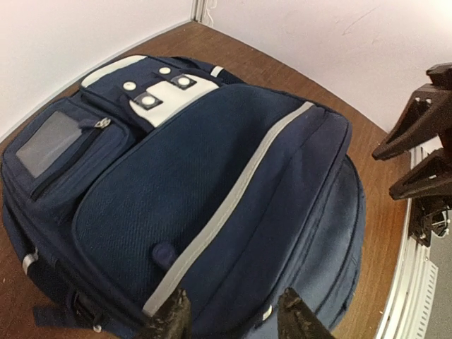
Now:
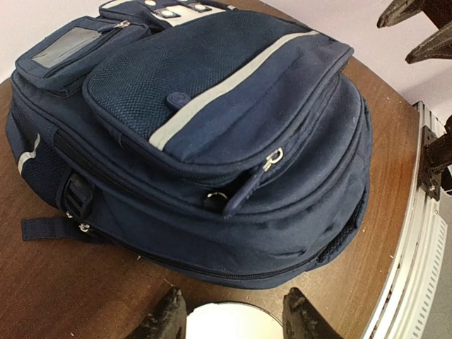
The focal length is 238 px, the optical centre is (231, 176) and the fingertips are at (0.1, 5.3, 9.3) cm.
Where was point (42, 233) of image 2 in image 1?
[54, 322]
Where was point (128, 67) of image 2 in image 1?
[110, 211]
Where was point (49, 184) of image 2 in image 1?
[56, 289]
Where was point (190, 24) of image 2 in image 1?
[171, 125]
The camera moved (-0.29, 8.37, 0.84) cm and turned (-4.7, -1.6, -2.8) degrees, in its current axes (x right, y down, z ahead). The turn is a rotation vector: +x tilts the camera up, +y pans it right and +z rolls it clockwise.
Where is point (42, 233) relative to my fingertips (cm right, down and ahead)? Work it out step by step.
Same point in image 1: (54, 322)
Lens distortion: too large to triangulate
Depth ~ 20.5 cm
Right of the camera ~ -21.5 cm
Down from the camera ~ 6.4 cm
Offset = (right, down, depth) - fingertips = (-21.5, 6.4, 20.5) - (0.1, 5.3, 9.3) = (-21.6, 1.1, 11.2) cm
Between the fingers? no
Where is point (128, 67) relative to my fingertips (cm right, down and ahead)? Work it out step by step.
Same point in image 1: (110, 211)
Lens distortion: too large to triangulate
Depth ~ 14.7 cm
Right of the camera ~ -7.4 cm
Down from the camera ~ -7.8 cm
Offset = (right, down, depth) - fingertips = (-7.4, -7.8, 14.7) - (0.1, 5.3, 9.3) = (-7.5, -13.1, 5.4) cm
Between the fingers? no
